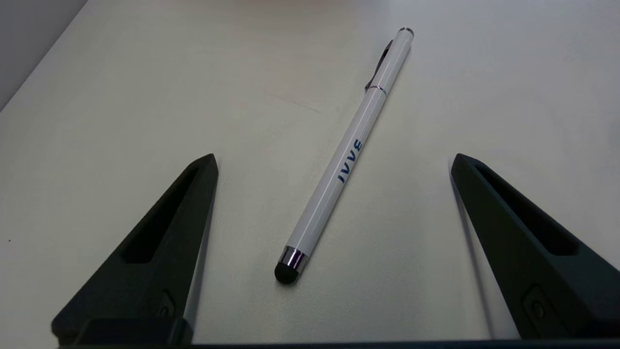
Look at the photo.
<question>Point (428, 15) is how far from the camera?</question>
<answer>18.1 cm, roughly.</answer>
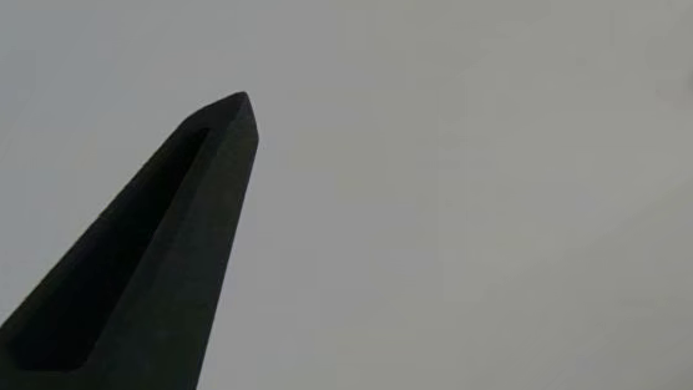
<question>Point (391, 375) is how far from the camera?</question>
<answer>31.5 cm, roughly.</answer>
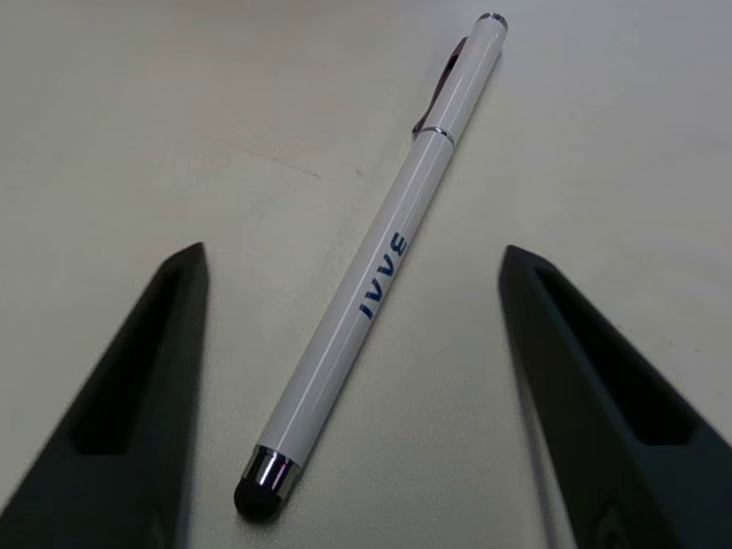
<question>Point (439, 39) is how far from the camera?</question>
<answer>17.1 cm, roughly.</answer>
